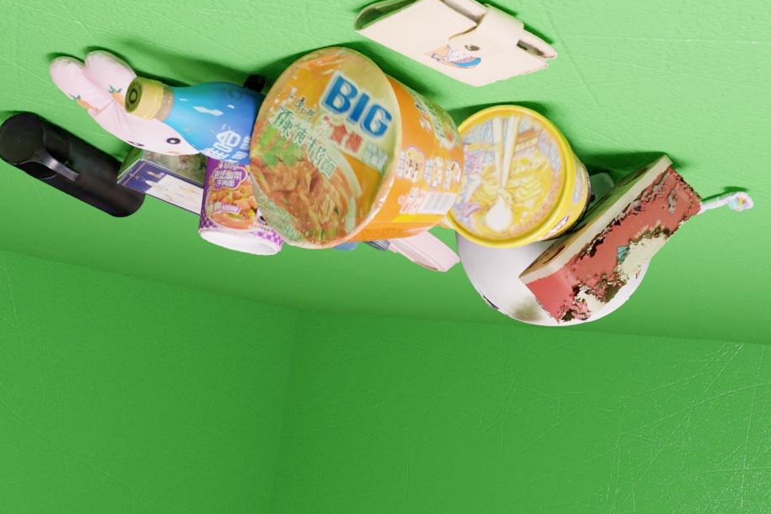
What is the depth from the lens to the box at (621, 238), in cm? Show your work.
Edge pixels: (542, 308), (683, 178)
Physical size across the line of sight ≈ 17.9 cm
Size in the image = √((683 - 542)² + (308 - 178)²) = 192 px
Focal length ≈ 770 px
Distance = focal length · physical size / size in the image = 770 · 17.9 / 192 = 71.8 cm
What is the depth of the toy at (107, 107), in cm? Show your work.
Edge pixels: (69, 56), (179, 155)
Physical size across the line of sight ≈ 13.5 cm
Size in the image = √((179 - 69)² + (155 - 56)²) = 148 px
Distance = focal length · physical size / size in the image = 770 · 13.5 / 148 = 70.2 cm
